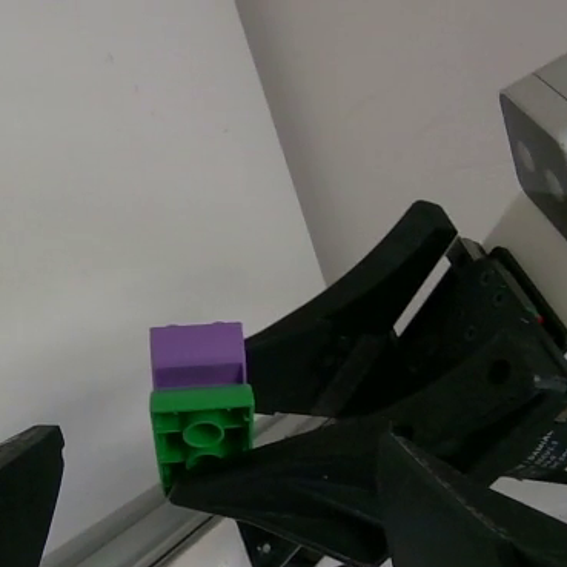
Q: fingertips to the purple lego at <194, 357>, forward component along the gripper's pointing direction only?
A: roughly 2.0in
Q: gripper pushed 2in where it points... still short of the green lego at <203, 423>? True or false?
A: false
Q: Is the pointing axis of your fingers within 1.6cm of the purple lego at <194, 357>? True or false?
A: false
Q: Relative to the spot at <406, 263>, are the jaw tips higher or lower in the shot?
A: lower
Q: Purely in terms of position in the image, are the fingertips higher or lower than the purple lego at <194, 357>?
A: lower
